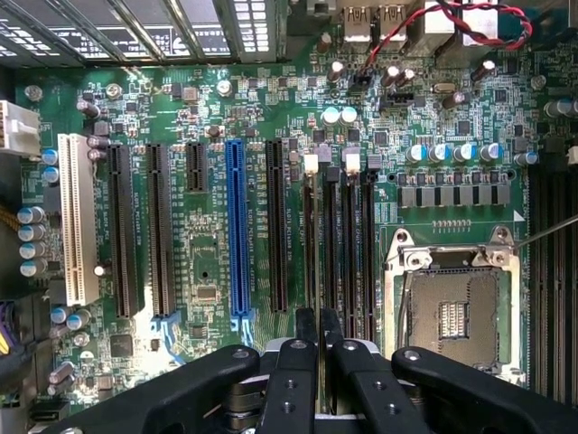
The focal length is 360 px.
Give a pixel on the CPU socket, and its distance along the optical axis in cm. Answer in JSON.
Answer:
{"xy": [452, 312], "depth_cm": 19.7}

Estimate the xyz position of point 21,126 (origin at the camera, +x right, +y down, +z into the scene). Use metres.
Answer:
(-0.131, -0.046, 0.172)

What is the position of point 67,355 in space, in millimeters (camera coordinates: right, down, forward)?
(-122, 74, 194)

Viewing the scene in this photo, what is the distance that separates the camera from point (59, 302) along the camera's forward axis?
188mm

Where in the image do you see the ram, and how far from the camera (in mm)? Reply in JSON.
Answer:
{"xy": [312, 243], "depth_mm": 193}

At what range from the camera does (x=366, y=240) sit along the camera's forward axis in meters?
0.193

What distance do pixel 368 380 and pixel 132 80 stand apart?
0.185 metres

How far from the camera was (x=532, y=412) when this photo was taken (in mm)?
74

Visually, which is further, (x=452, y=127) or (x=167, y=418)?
(x=452, y=127)

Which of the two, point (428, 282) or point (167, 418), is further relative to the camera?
point (428, 282)

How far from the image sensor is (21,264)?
0.191m

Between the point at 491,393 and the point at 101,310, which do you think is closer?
the point at 491,393

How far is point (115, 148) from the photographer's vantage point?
18.3 cm

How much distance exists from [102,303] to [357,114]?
174 mm

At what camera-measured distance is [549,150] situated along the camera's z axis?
0.193m

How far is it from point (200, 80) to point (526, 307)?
0.221 m

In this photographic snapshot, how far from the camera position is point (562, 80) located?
0.196 meters

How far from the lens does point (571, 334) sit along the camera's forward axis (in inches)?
7.88

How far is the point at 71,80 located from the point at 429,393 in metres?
0.217
